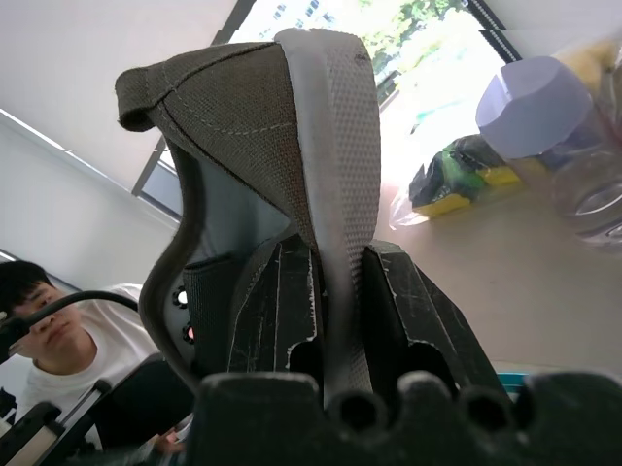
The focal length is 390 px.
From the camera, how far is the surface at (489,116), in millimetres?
256 millimetres.

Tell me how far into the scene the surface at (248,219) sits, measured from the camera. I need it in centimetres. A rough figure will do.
13 centimetres.

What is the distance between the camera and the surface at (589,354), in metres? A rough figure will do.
0.25 metres.

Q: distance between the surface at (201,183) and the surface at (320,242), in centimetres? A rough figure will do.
6 centimetres.

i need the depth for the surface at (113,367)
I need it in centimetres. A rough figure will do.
93 centimetres.

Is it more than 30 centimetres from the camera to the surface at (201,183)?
No.

